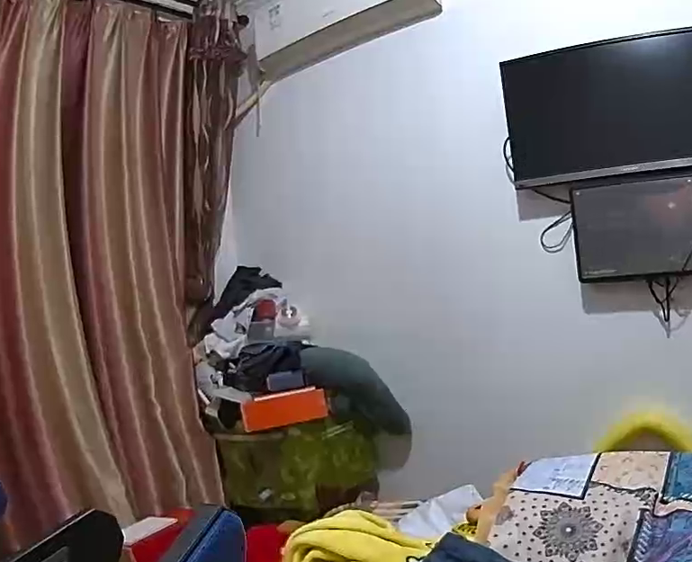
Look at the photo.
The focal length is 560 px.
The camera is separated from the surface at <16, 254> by 162 centimetres.
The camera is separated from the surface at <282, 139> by 235 centimetres.
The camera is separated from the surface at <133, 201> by 201 centimetres.
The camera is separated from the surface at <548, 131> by 159 centimetres.
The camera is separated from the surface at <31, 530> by 147 centimetres.
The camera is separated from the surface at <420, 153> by 193 centimetres.
